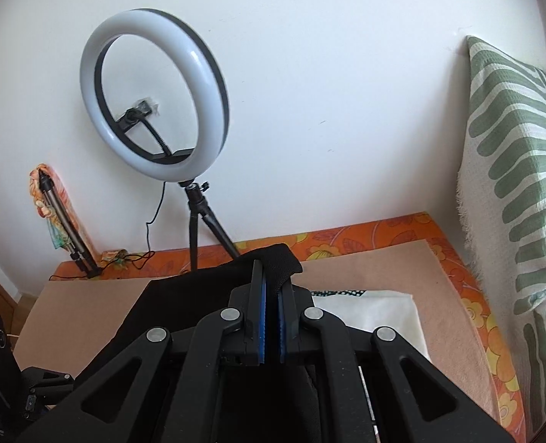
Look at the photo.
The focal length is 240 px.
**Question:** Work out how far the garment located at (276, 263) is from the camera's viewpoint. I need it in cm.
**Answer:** 12.0

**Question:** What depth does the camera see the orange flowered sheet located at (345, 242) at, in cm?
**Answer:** 47.1

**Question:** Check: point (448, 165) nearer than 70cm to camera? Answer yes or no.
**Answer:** yes

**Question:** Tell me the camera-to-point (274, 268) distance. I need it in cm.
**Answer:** 11.7

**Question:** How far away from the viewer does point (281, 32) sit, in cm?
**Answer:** 26.9

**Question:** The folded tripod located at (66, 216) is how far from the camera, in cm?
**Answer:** 42.1

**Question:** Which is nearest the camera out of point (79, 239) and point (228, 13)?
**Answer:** point (228, 13)

